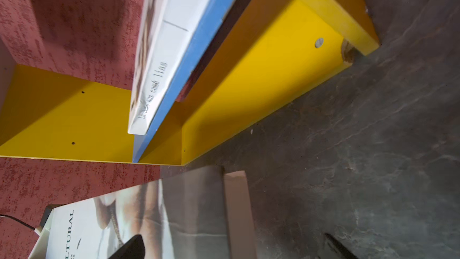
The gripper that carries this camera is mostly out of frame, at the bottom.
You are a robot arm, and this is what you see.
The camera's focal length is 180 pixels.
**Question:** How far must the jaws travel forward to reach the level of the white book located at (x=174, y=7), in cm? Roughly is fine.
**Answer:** Around 8 cm.

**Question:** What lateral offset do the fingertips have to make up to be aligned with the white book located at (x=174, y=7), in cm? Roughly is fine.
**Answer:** 4 cm left.

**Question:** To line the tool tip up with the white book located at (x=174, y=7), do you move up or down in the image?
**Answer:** Up.

